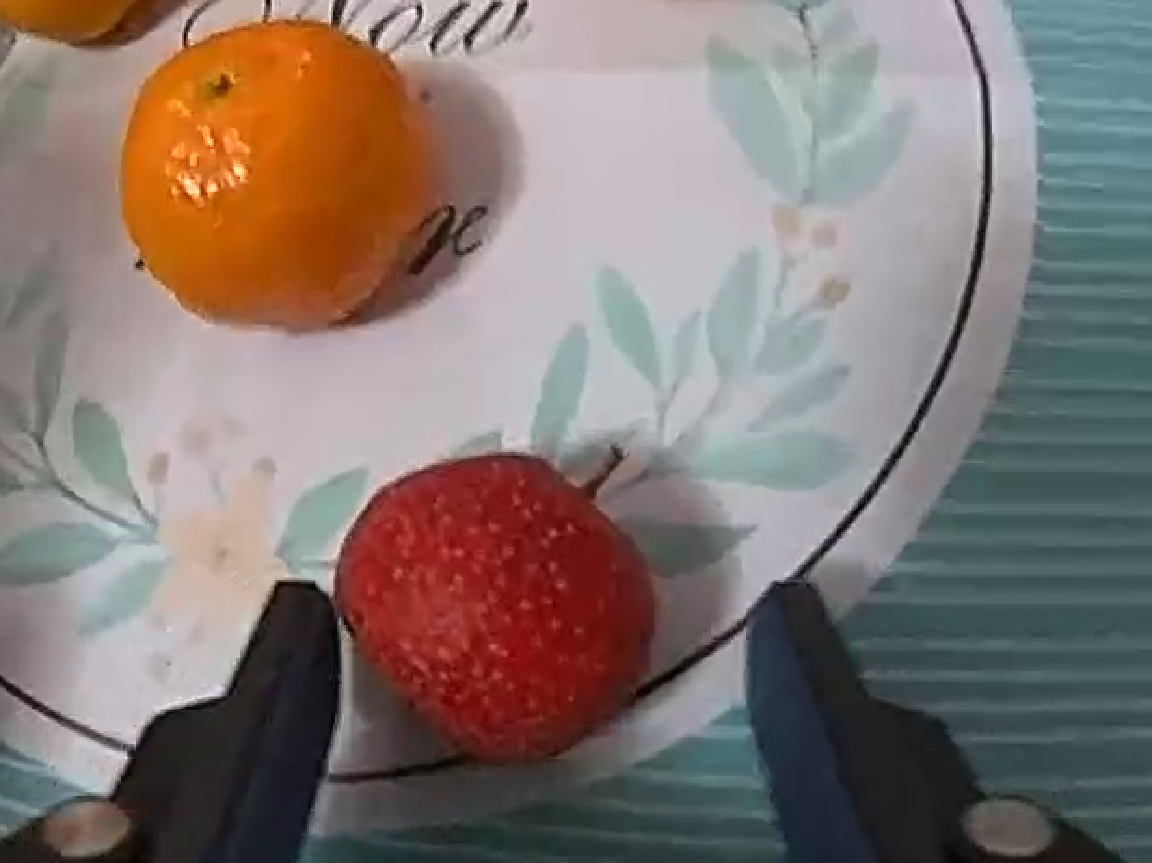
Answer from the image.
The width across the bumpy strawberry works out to 32 mm.
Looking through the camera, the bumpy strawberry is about 107 mm away.
